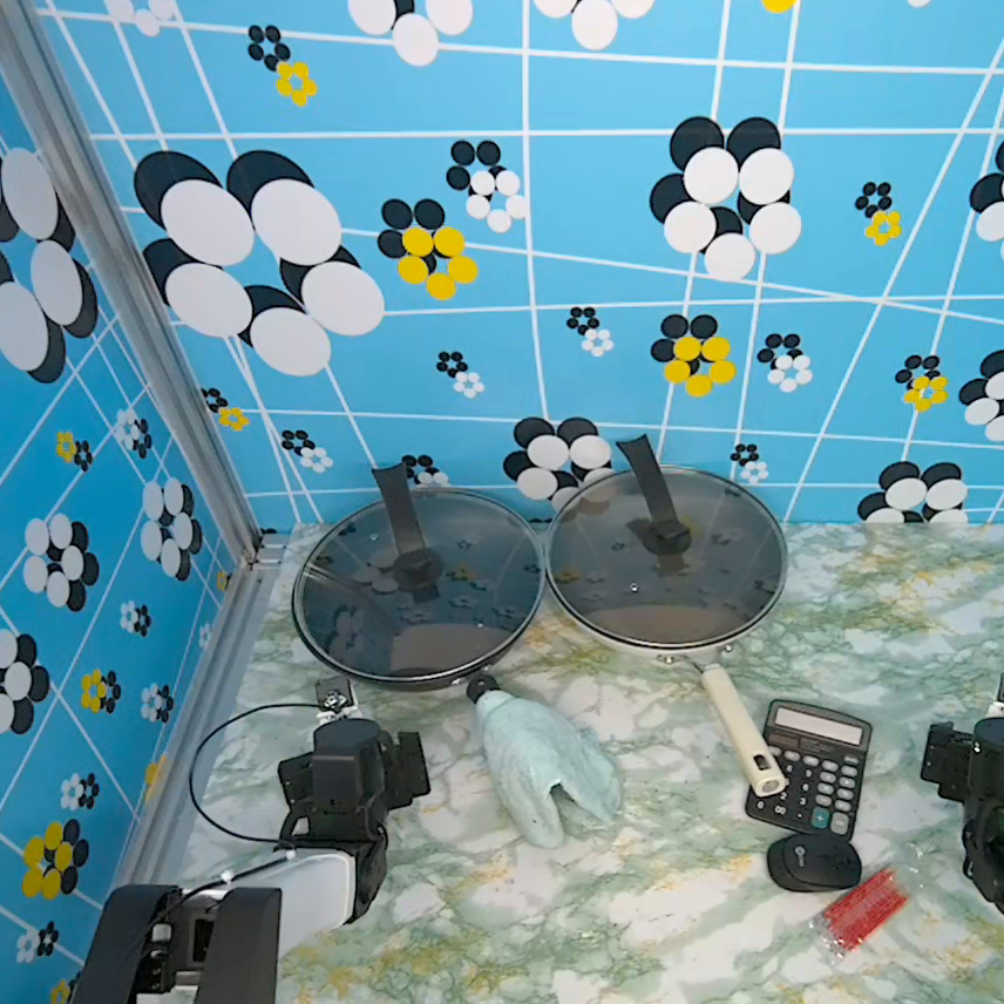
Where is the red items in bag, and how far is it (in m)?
(855, 916), 0.878 m
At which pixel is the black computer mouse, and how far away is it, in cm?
(808, 861), 89.5 cm
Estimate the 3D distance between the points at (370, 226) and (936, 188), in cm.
59.8
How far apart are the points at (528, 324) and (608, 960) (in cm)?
70.9
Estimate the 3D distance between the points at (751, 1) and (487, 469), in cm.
61.5
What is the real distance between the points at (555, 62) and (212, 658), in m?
0.826
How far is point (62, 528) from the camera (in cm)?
87.4
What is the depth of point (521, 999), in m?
0.839
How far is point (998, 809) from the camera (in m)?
0.731
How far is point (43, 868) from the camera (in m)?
0.844
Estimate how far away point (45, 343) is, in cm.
84.2
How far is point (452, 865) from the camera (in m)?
0.928
